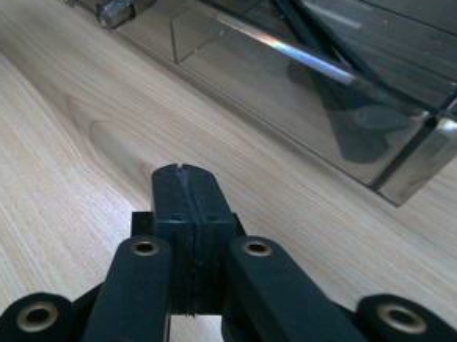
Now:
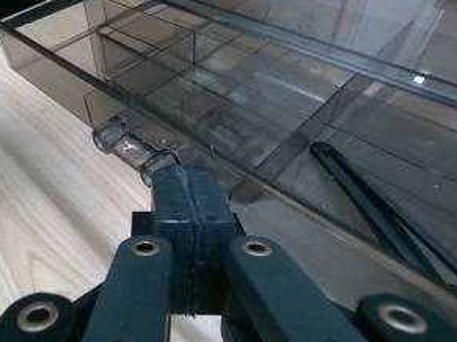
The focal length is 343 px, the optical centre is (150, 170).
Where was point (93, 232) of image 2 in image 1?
[123, 79]
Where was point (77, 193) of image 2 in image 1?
[106, 51]
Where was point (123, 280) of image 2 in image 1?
on the gripper
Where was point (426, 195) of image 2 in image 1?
[436, 33]
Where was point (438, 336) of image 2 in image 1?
on the gripper
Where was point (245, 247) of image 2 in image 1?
on the gripper
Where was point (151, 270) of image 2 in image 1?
on the gripper
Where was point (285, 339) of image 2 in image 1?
on the gripper
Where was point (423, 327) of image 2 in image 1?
on the gripper
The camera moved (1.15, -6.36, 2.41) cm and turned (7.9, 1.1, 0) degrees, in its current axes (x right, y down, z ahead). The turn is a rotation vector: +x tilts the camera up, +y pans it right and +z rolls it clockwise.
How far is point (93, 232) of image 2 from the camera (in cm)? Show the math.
Match in image 1: (123, 79)
Lens distortion: small
With the camera's turn undone = (123, 79) rotated by (-7.9, -1.1, 0) degrees = (117, 128)
Parallax in y = 128 − 232 = -104 px
Pixels from centre = 128 − 170 = -42 px
Depth = (focal length × move down − pixels from centre × move ahead) / parallax = (343 × (-6.36) − (-42) × 2.41) / (-104) = (-2181.48 − (-101.22)) / (-104) = -2080.26 / (-104) = 20.0 cm
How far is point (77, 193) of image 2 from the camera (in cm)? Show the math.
Match in image 1: (106, 51)
Lens distortion: small
With the camera's turn undone = (106, 51) rotated by (-7.9, -1.1, 0) degrees = (101, 102)
Parallax in y = 102 − 193 = -91 px
Pixels from centre = 102 − 170 = -68 px
Depth = (focal length × move down − pixels from centre × move ahead) / parallax = (343 × (-6.36) − (-68) × 2.41) / (-91) = (-2181.48 − (-163.88)) / (-91) = -2017.6 / (-91) = 22.2 cm
